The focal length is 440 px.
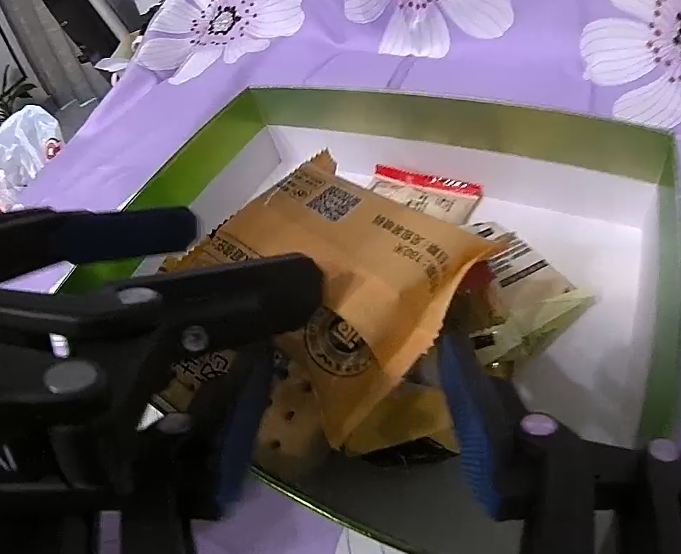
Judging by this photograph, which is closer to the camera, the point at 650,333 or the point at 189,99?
the point at 650,333

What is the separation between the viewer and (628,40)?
283 millimetres

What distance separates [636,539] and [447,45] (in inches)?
18.27

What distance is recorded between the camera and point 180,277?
82 mm

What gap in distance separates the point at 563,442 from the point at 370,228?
75 millimetres

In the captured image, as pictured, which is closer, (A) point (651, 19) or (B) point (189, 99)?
(A) point (651, 19)

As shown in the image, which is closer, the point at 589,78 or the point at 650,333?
the point at 650,333

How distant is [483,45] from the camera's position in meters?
0.38

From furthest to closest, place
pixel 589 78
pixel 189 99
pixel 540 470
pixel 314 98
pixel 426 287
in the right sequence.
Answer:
pixel 189 99, pixel 589 78, pixel 314 98, pixel 426 287, pixel 540 470

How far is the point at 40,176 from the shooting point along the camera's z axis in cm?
43.9

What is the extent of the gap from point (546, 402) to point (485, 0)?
37.9cm

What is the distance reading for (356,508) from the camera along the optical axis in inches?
6.58

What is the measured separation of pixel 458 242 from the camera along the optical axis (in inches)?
4.43

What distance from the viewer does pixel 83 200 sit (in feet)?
1.23

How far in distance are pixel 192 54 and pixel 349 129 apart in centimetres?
38.5

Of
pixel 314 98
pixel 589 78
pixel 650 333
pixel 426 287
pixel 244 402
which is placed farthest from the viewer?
pixel 589 78

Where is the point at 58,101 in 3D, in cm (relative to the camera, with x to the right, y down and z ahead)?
(-157.4, -90.7, 188.4)

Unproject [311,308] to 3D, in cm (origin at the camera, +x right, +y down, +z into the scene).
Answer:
(-0.7, 0.7, 10.2)

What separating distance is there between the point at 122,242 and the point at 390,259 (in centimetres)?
9.9

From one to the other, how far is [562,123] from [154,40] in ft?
1.78

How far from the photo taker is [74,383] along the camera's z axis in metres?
0.05

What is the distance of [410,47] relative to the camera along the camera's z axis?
42.6 centimetres

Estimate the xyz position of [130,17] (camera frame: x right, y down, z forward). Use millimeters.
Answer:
(-758, -881, 1196)
